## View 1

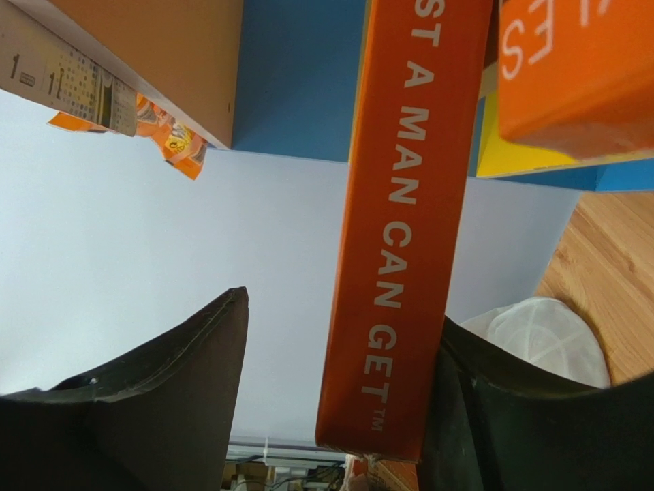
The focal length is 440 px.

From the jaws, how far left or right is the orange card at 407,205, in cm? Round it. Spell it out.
right two centimetres
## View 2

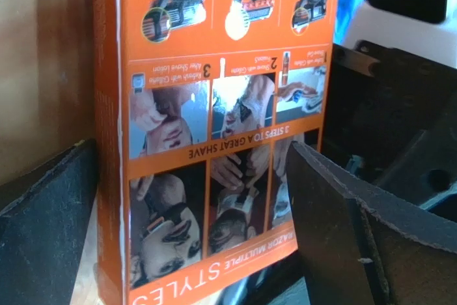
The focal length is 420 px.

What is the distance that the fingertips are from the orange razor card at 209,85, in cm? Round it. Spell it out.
three centimetres
